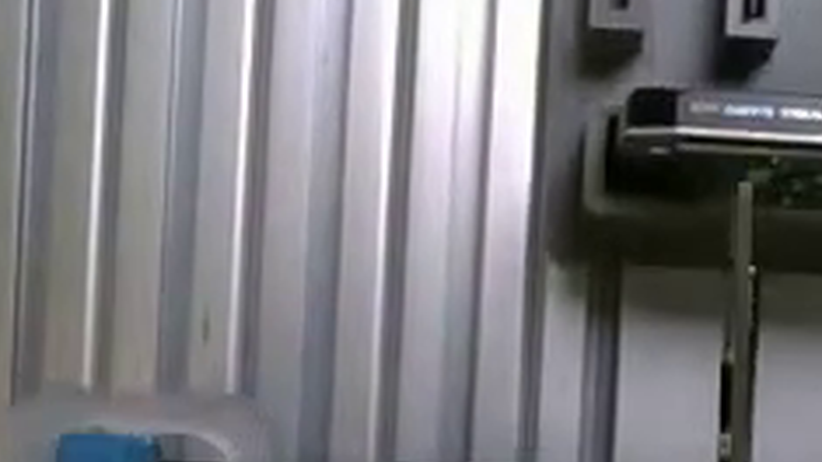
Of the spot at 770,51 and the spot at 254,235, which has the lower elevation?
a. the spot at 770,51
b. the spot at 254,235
b.
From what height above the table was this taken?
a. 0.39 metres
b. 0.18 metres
a.
